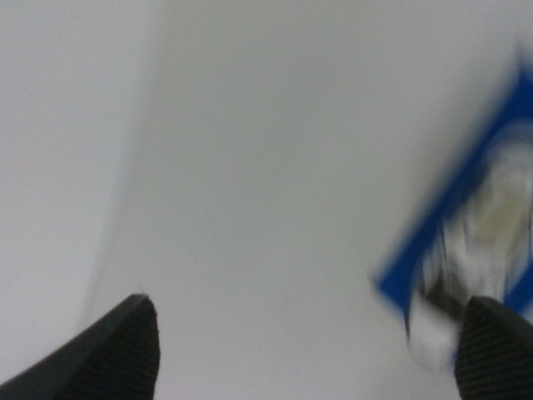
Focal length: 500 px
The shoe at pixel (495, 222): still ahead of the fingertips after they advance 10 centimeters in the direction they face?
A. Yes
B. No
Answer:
A
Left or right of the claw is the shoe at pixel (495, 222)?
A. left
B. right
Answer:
B
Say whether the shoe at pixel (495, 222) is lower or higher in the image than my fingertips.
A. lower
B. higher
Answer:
B
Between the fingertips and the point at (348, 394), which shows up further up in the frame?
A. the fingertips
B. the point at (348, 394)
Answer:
A
